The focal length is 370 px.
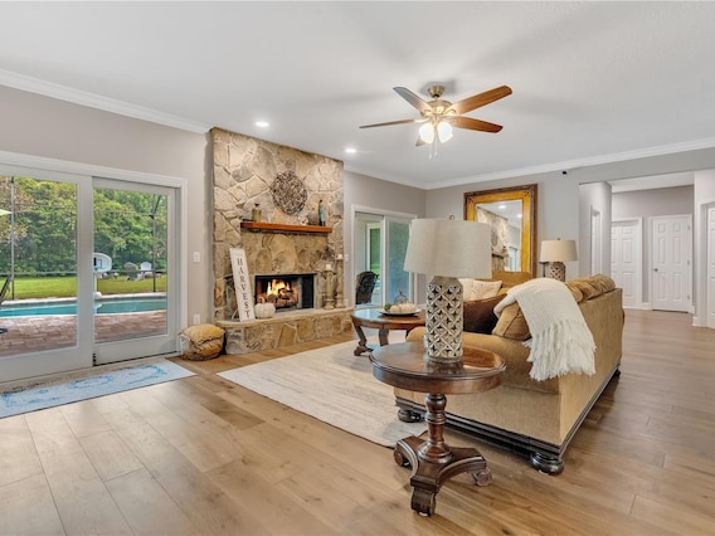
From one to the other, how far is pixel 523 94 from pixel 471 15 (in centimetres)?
144

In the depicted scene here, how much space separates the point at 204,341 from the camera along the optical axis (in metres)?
4.13

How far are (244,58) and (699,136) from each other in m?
5.50

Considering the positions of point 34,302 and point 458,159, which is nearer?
point 34,302

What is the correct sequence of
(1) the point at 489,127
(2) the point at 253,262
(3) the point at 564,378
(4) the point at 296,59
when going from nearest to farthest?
(3) the point at 564,378
(4) the point at 296,59
(1) the point at 489,127
(2) the point at 253,262

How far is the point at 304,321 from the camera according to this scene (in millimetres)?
5042

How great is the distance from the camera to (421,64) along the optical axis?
117 inches

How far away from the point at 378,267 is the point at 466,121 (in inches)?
154

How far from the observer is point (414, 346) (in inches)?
82.8

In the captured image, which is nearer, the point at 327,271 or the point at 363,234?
the point at 327,271

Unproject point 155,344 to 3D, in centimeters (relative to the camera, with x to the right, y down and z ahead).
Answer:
(-231, 87, 428)

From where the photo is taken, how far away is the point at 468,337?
223 centimetres

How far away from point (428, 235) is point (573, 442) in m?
1.68

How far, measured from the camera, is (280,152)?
5223 millimetres

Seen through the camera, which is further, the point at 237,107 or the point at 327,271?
the point at 327,271

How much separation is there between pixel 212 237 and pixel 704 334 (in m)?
7.28

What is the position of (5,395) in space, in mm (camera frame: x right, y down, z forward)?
(-2868, 1042, 3066)

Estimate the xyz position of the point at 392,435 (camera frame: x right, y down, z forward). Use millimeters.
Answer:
(222, 1071, 2362)

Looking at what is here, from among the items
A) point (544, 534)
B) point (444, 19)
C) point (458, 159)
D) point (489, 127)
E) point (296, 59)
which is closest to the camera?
point (544, 534)

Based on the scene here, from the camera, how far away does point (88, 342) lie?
377 centimetres

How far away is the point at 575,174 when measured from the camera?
590cm

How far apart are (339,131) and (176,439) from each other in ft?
12.2

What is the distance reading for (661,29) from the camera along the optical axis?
251cm
